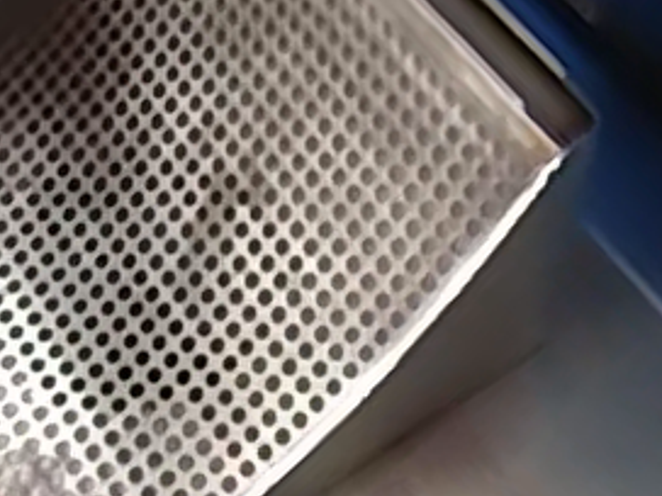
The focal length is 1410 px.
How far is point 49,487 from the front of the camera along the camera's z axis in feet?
0.678

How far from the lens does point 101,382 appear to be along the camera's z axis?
0.694 feet

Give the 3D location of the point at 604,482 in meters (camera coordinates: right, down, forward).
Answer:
(0.041, 0.035, 0.213)

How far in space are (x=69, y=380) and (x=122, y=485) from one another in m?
0.019

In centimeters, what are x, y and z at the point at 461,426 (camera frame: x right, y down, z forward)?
(2.0, 2.7, 21.7)

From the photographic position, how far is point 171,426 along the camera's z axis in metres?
0.206

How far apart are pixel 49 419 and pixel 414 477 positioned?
0.182 ft

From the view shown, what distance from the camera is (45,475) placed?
207 millimetres

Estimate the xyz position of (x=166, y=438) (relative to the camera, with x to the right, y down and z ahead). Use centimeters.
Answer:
(-2.4, 2.8, 20.6)

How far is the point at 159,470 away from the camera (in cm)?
20.4

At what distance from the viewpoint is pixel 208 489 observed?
20.1 cm

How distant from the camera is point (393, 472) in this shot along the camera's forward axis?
21.5 centimetres

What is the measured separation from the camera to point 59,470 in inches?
8.17

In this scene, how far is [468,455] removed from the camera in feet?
0.705
